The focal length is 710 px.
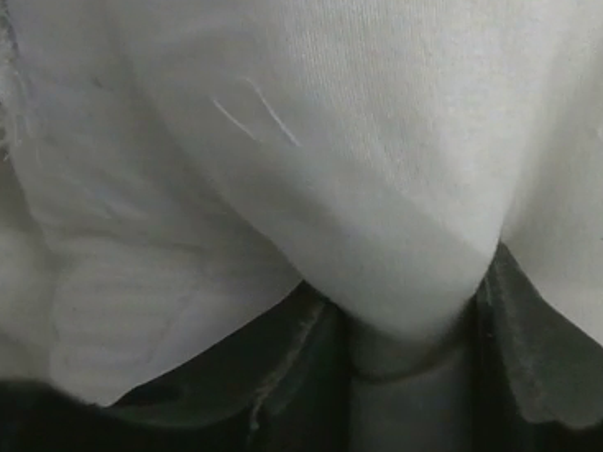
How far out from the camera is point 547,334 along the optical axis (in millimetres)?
90

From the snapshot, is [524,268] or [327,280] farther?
[524,268]

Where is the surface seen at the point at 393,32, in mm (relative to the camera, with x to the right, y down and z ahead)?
(13, -28, 100)

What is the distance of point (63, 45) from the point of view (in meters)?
0.120

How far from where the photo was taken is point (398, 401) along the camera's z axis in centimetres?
11.6

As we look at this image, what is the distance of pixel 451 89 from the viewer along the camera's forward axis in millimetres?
103

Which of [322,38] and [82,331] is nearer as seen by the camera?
[322,38]

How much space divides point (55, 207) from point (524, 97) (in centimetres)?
8.4

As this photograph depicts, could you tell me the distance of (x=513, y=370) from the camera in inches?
3.12

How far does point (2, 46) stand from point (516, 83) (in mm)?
84

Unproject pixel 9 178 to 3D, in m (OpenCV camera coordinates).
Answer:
(-0.077, -0.014, 0.213)

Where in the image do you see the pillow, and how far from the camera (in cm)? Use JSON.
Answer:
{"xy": [411, 12], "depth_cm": 10.0}

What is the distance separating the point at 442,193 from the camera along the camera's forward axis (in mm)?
105

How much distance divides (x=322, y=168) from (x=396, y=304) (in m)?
0.024

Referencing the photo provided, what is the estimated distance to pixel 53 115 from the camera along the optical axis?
0.126 metres

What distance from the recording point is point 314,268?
4.46 inches

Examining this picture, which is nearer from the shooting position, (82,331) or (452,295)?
(452,295)
